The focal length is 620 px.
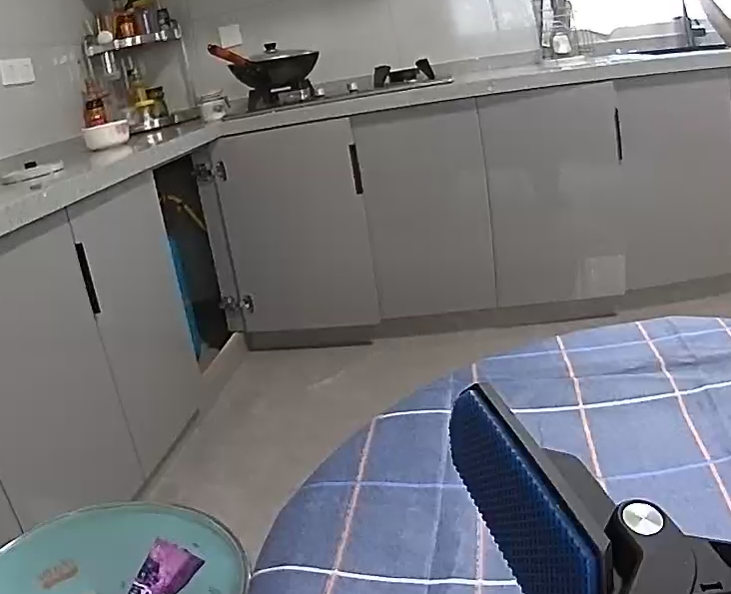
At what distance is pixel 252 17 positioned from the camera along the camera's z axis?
7.210 feet

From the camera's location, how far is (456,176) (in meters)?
1.817

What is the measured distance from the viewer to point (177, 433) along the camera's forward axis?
1512mm

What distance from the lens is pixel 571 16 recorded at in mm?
2080

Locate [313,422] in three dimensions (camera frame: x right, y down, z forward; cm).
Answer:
(-13.4, 34.4, 167.1)

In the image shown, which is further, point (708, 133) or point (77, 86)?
point (77, 86)

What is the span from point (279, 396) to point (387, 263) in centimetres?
53.0

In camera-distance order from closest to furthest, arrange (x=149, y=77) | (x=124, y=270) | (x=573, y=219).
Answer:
(x=124, y=270) → (x=573, y=219) → (x=149, y=77)

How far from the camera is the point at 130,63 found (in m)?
2.203

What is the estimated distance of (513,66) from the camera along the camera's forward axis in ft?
7.175

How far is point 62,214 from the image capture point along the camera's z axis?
1055 millimetres

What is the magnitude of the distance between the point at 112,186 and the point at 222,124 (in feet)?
2.110

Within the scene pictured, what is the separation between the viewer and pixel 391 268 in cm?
194.9

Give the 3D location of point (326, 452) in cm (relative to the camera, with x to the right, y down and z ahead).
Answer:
(-8.7, 39.3, 153.4)

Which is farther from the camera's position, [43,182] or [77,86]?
[77,86]

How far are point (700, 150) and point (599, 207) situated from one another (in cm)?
39.4

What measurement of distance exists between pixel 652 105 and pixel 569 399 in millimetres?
1495

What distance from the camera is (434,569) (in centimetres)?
36.4

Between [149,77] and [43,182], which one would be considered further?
[149,77]

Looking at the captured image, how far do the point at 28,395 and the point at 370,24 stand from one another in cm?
183.5

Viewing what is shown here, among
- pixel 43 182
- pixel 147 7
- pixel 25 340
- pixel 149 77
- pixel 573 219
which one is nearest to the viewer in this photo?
pixel 25 340

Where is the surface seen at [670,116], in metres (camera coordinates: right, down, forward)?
(0.968, -0.500, 1.677)

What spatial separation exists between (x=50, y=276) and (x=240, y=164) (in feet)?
3.084
